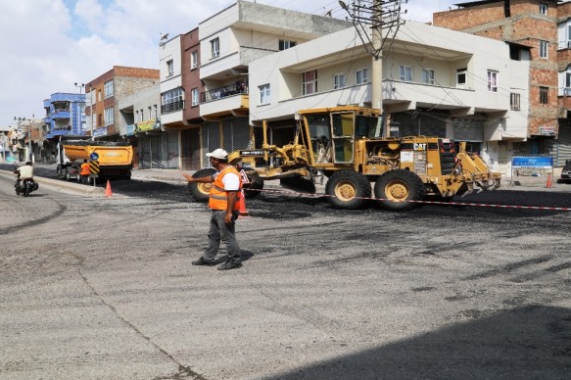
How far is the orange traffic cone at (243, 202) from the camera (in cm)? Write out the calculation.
Endpoints: (240, 189), (247, 215)
Real span ≈ 37.7 cm
Span in pixels = √((247 − 240)² + (215 − 189)²) = 27 px
Focal length ≈ 510 px
Depth = focal length × real span / span in pixels = 510 × 37.7 / 27 = 712.1 cm
